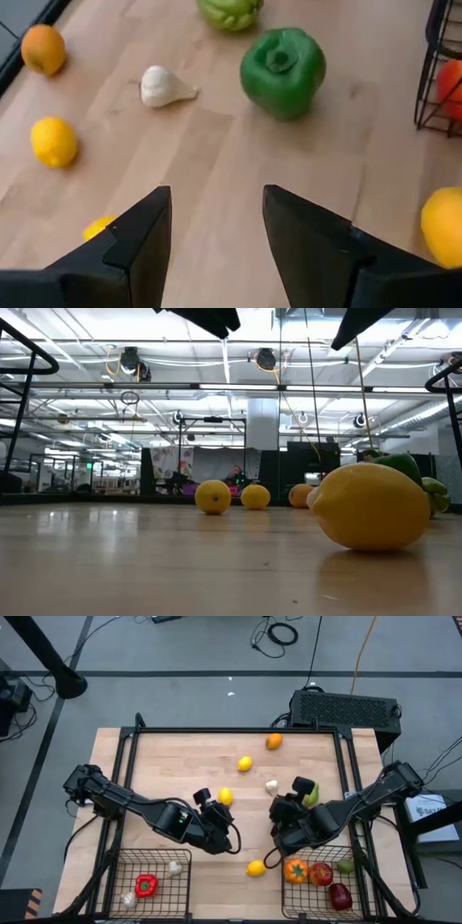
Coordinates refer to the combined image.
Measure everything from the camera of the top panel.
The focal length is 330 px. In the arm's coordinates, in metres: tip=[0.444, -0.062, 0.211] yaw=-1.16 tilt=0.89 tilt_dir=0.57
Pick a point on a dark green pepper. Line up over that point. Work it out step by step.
Dark green pepper: at (283, 69)
Where the gripper would land: (242, 288)
Gap right in the image ≈ 0.055 m
Gap up in the image ≈ 0.172 m
Image right, in the arm's axes = (cos(yaw), sin(yaw)) = (cos(-1.16), sin(-1.16)) = (0.399, -0.917)
Image up, in the arm's axes = (-sin(yaw), cos(yaw)) = (0.917, 0.399)
Move = gap right × image right + gap up × image up = 0.055 × (0.399, -0.917) + 0.172 × (0.917, 0.399) = (0.180, 0.018) m
New position = tip + move = (0.444, -0.062) + (0.180, 0.018) = (0.624, -0.044) m
Length of the move = √(0.180² + 0.018²) = 0.181 m
Lined up before moving (within 0.02 m)? 0.181 ≥ 0.02, so no
